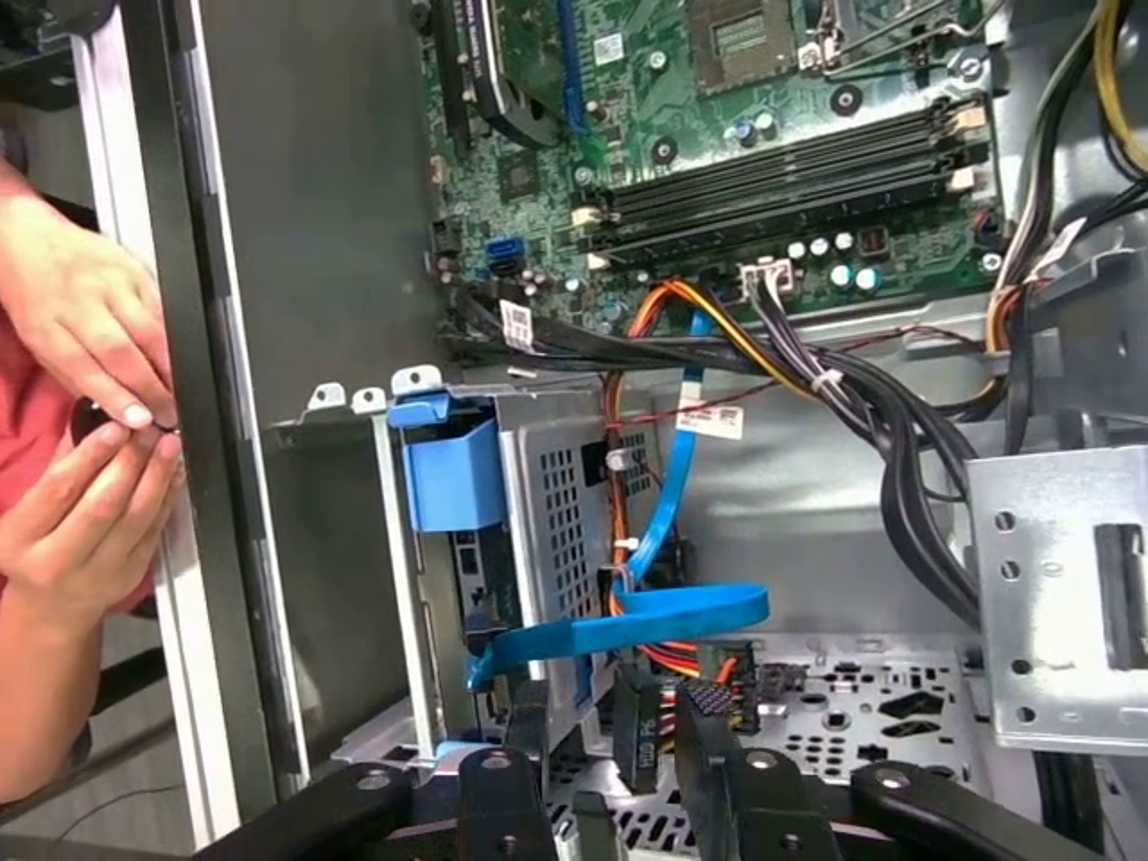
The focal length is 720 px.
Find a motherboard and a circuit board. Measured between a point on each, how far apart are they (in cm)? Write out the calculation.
Motherboard: pixel (623, 144), depth ≈ 32.0 cm
Circuit board: pixel (691, 85), depth ≈ 30.5 cm
Gap across the image ≈ 3.5 cm
Depth gap = 32.0 - 30.5 = 1.5 cm
Distance = sqrt(gap across the image^2 + depth gap^2) = sqrt(3.5^2 + 1.5^2) = 3.8 cm
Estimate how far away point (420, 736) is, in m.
0.22
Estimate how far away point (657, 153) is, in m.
0.31
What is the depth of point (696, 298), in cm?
26.8
